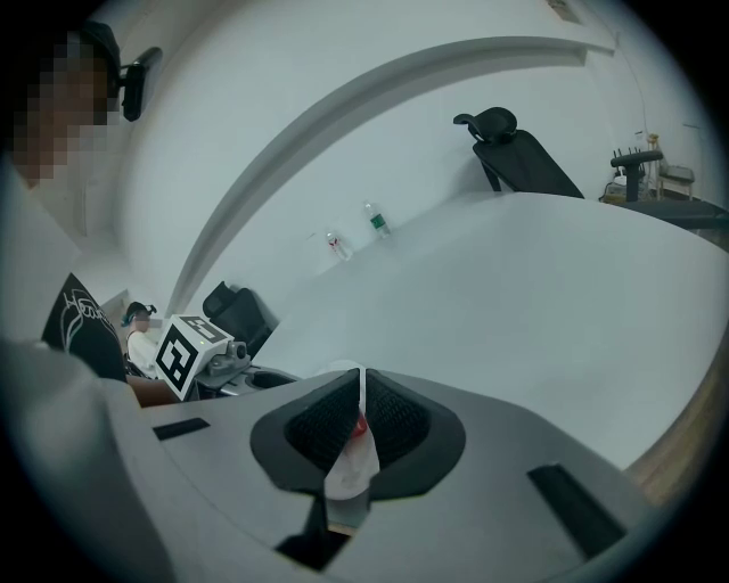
Looking at this photo, what's the depth of point [236, 167]? A rough figure will do.
Answer: 669 millimetres.
camera to point [237, 249] distance pls
A rough figure will do.
Answer: 1032 millimetres.
How much distance lies between point [494, 293] and point [455, 384], point to point? A rough figure will do.
Answer: 128 millimetres.
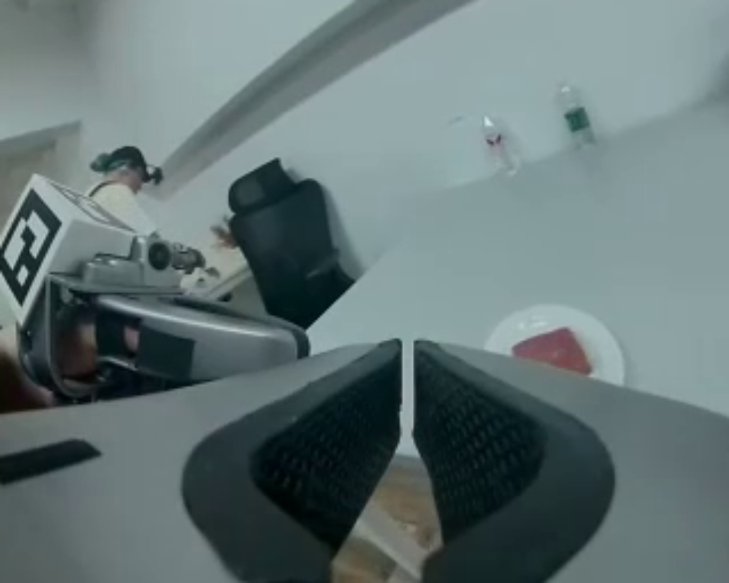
Looking at this photo, what's the depth of point [300, 264]? A rough figure will do.
Answer: 1551 millimetres.
camera to point [179, 69] distance pls
A rough figure will do.
Answer: 1405 millimetres.
How much distance lies between point [154, 202] and point [517, 204], point to point? A rough figure will do.
Answer: 2611 millimetres.
